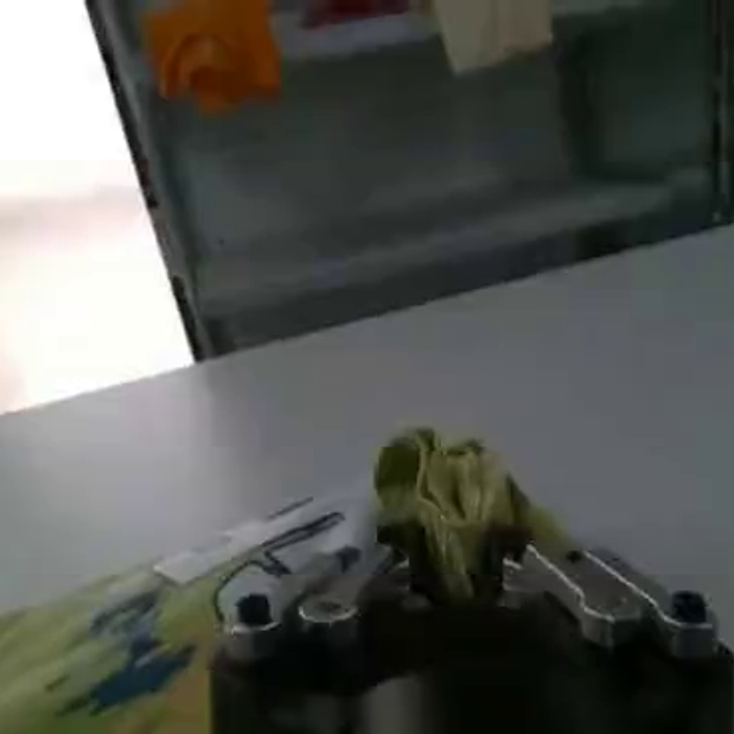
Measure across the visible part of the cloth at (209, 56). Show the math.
Actual span ≈ 18.7 cm
Endpoints: (150, 56), (280, 56)
Span in pixels = 280 − 150 = 130 px
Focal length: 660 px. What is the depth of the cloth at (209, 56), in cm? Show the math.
Depth = focal length × actual span ÷ span in pixels = 660 × 18.7 ÷ 130 = 94.9 cm
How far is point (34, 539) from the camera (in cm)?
35.2
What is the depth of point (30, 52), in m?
1.395
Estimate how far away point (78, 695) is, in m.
0.238
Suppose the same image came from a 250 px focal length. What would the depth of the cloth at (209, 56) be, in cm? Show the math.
Depth = focal length × actual span ÷ span in pixels = 250 × 18.7 ÷ 130 = 36.0 cm
